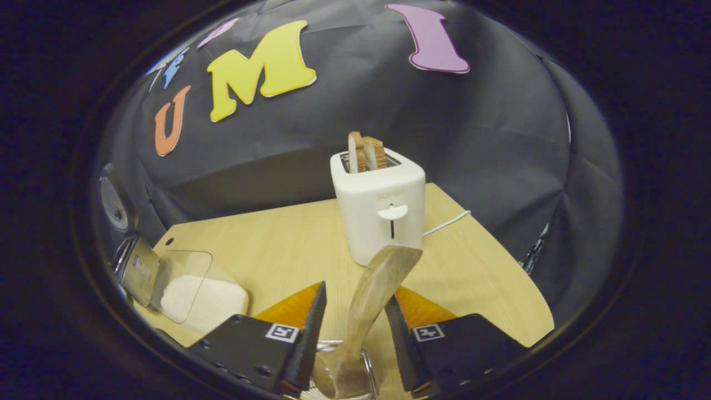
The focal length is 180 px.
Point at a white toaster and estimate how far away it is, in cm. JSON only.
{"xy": [379, 193], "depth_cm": 21.1}
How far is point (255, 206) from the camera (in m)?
0.530
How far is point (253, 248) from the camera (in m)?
0.362
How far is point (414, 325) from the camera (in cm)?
7.7
